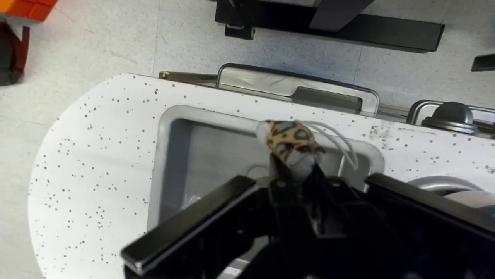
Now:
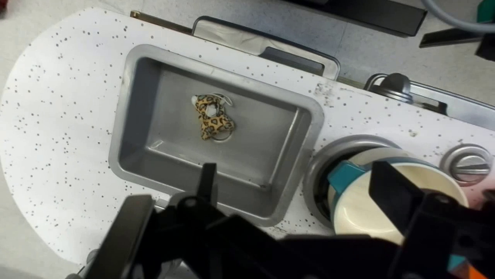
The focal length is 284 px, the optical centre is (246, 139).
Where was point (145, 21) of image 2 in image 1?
[176, 82]
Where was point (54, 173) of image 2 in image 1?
[89, 250]
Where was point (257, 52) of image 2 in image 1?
[288, 93]
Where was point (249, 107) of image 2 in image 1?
hidden
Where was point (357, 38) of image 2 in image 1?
[374, 60]
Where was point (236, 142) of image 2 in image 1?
hidden
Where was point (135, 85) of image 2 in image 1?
[170, 148]
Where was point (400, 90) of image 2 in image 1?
[462, 120]
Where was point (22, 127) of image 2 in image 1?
[53, 204]
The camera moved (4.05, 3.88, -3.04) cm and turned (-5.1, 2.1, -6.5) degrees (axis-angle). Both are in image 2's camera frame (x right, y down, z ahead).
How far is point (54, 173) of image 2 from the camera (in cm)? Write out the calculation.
Match in image 1: (89, 250)
Lens distortion: small
With the camera's turn undone = (89, 250) rotated by (5.1, -2.1, 6.5) degrees = (70, 205)
Shift in y = 205 - 173 = 32 px
Pixels from centre = 205 - 139 = 66 px
Depth = (focal length × move down - pixels from centre × move ahead) / shift = (284 × 3.88 - 66 × (-3.04)) / 32 = (1101.92 - (-200.64)) / 32 = 1302.56 / 32 = 40.7 cm
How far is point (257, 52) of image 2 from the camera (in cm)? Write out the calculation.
Match in image 1: (288, 93)
Lens distortion: small
With the camera's turn undone = (288, 93) rotated by (5.1, -2.1, 6.5) degrees = (285, 72)
Shift in x = 285 - 257 = 28 px
Pixels from centre = 285 - 246 = 39 px
Depth = (focal length × move right - pixels from centre × move ahead) / shift = (284 × 4.05 - 39 × (-3.04)) / 28 = (1150.2 - (-118.56)) / 28 = 1268.76 / 28 = 45.3 cm
